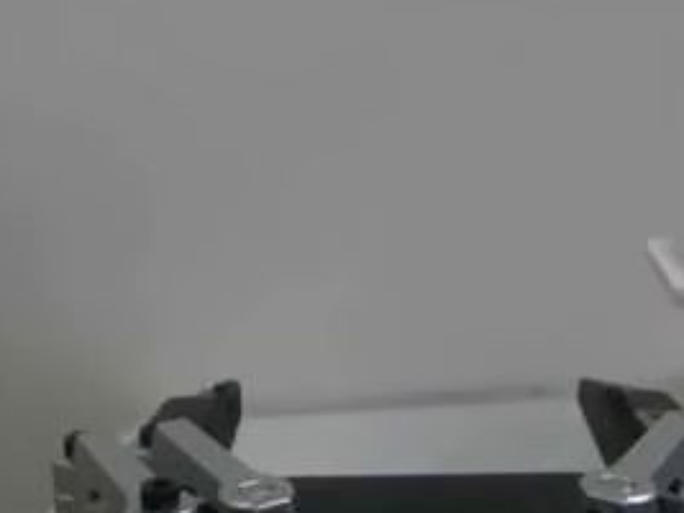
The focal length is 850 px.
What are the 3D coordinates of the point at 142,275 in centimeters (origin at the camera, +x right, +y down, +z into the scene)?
(-16.7, 1.5, 71.5)

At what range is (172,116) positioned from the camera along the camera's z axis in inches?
26.80

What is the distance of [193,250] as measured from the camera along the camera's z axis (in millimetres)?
704

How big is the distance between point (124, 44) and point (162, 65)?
0.035 m

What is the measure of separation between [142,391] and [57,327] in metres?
0.091

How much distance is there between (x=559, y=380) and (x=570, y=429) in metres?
0.073

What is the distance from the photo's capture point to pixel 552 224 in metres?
0.665

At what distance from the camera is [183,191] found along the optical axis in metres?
0.694

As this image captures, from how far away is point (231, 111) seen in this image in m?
0.674

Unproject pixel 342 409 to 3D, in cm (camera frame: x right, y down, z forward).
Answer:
(0.0, 12.6, 71.8)

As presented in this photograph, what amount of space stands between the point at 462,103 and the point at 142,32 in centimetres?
26.1

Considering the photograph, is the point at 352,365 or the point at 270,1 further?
the point at 352,365

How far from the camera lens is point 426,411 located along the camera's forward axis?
680 mm

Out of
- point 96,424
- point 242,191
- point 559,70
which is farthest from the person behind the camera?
point 96,424

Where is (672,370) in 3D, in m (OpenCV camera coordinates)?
(0.266, 0.091, 0.679)

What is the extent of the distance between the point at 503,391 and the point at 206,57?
1.181 feet

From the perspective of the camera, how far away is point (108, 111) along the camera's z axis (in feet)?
2.250

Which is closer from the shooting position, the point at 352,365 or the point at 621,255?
the point at 621,255

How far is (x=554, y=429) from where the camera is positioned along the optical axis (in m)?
0.625

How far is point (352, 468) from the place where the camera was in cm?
60.2

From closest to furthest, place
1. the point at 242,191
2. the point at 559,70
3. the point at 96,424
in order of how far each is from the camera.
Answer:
1. the point at 559,70
2. the point at 242,191
3. the point at 96,424

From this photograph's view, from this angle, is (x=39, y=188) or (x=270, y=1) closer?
(x=270, y=1)

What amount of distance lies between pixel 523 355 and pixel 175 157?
0.325 meters
